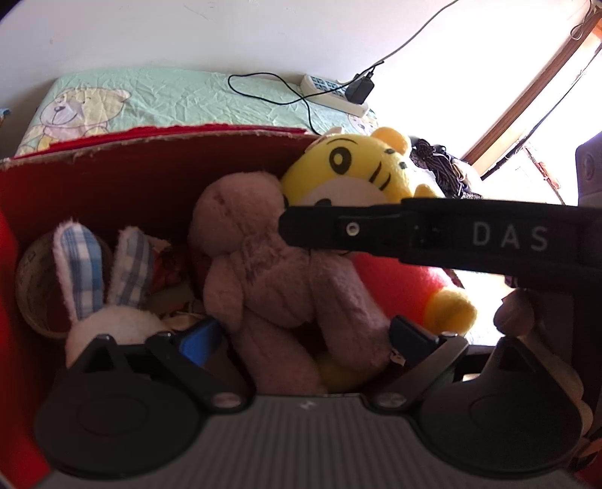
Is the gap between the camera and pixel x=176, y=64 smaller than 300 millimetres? No
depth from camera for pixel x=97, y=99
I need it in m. Around 0.29 metres
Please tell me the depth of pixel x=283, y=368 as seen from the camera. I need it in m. Around 0.14 metres
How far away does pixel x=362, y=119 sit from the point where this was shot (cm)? Around 62 centimetres
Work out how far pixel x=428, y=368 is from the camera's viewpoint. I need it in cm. Around 7 centimetres
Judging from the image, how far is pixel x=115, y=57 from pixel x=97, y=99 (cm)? Around 13 centimetres
